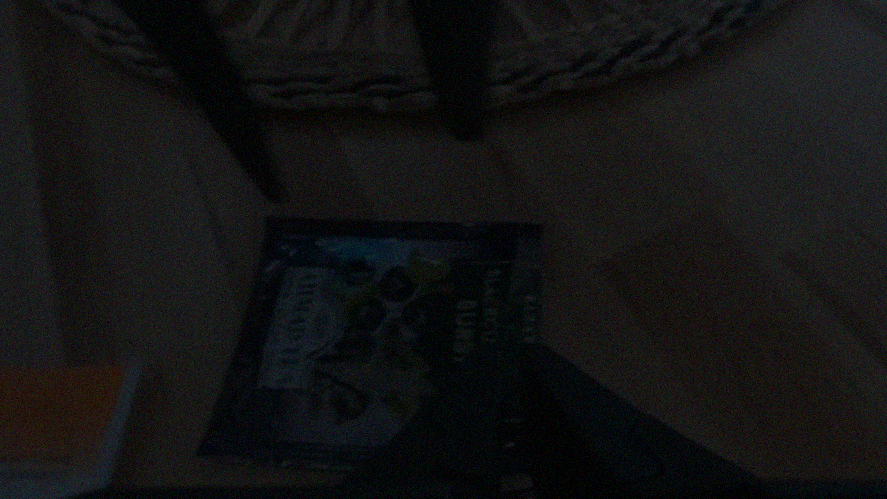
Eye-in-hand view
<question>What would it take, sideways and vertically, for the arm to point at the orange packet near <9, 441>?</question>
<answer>0.113 m to the left / 0.026 m down</answer>
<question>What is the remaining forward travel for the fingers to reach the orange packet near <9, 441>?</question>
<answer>0.009 m</answer>
